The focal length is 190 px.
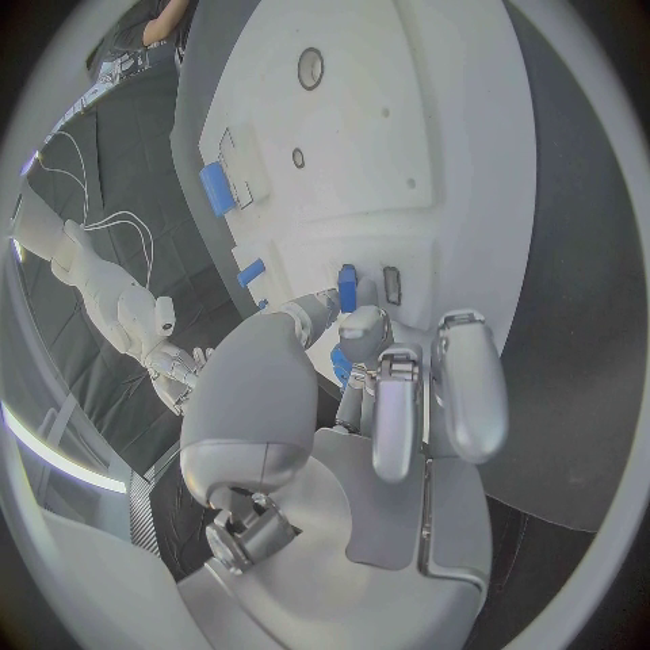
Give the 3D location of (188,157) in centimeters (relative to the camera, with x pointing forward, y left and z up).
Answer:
(27.8, 30.8, 29.9)

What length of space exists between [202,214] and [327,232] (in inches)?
17.77

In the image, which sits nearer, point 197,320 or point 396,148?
point 396,148

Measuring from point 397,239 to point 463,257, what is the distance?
0.126ft

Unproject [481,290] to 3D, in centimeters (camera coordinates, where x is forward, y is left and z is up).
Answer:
(8.0, -8.5, 1.5)

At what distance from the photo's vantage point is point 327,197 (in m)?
0.114

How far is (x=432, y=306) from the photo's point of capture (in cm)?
10.6

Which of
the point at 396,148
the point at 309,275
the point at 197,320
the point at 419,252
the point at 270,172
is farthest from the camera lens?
the point at 197,320

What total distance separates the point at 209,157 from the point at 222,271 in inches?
14.34

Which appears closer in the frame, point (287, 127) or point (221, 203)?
point (287, 127)

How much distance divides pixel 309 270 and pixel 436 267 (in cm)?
12.2

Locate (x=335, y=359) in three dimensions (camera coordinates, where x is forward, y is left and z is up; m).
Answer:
(0.227, -0.010, -0.034)

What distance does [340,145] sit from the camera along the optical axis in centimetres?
8.6

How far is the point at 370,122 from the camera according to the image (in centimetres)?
6.9

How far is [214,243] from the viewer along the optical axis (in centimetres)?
43.4

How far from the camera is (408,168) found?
7.1 centimetres

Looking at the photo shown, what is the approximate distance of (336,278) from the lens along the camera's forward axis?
0.155m

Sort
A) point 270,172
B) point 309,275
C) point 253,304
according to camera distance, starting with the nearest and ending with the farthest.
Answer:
point 270,172 → point 309,275 → point 253,304

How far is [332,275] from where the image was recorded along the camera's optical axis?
0.516ft

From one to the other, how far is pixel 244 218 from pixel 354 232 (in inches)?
7.35

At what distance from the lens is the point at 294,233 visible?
17.1cm
